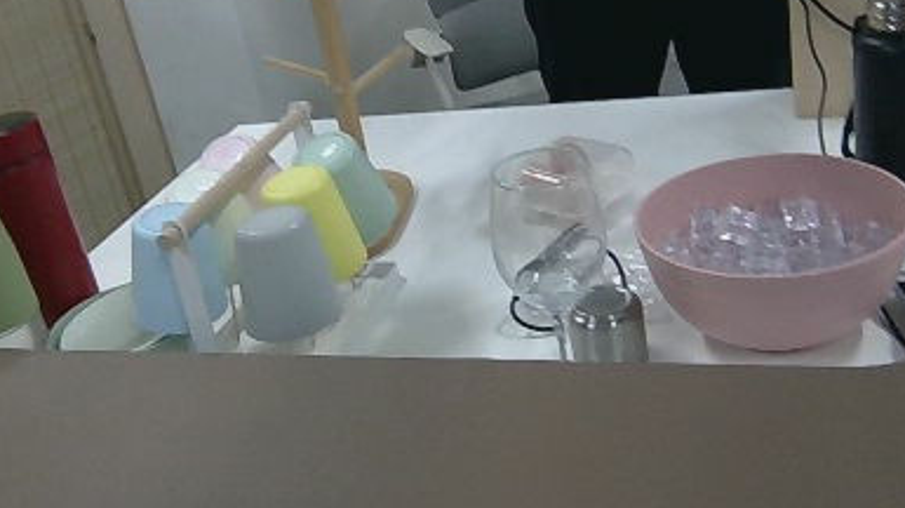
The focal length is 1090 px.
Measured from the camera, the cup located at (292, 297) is 78.7 centimetres away.
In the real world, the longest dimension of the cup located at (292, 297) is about 9.9 centimetres.
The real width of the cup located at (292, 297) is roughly 6.8 centimetres.
